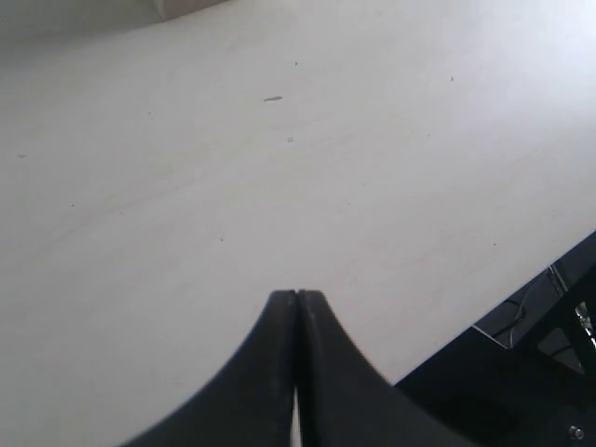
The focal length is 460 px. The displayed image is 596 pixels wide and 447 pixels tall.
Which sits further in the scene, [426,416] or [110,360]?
[110,360]

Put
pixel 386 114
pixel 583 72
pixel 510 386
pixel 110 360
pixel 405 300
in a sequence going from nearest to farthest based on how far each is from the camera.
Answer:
pixel 110 360, pixel 405 300, pixel 386 114, pixel 583 72, pixel 510 386

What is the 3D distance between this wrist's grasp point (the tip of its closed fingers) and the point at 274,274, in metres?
0.19

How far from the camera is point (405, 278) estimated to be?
0.34 meters

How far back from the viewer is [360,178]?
34.1cm

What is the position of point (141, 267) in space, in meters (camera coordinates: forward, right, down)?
(0.291, -0.098, 0.041)

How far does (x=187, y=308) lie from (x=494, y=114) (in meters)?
0.29

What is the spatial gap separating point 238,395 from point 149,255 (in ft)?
0.78

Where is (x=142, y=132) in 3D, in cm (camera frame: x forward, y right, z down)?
(30.5, -10.2, -4.7)

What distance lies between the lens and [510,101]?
15.28 inches

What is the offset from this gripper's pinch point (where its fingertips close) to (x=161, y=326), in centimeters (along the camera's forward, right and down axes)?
(16.9, -8.6, 4.6)

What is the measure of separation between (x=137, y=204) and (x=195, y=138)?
59 mm

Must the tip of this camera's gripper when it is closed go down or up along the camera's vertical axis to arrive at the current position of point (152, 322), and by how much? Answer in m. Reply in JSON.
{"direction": "down", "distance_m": 0.043}

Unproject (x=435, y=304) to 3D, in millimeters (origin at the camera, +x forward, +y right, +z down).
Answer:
(339, 102, 75)

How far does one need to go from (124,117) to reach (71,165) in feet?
0.15

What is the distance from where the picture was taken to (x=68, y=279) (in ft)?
0.92

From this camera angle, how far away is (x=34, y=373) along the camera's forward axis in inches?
10.52

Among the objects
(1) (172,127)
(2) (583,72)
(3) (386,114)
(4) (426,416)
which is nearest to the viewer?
(4) (426,416)

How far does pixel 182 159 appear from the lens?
309 millimetres

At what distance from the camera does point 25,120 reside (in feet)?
0.94

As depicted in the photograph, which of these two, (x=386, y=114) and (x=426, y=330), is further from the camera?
(x=386, y=114)

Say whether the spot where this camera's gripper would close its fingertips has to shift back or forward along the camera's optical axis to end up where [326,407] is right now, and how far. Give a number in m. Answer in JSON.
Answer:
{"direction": "back", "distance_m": 0.052}

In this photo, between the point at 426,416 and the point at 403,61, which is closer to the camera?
the point at 426,416

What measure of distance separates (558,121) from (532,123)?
2.8cm

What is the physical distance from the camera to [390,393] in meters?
0.07

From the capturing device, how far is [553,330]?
0.53m

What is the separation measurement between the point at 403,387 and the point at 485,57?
0.28 m
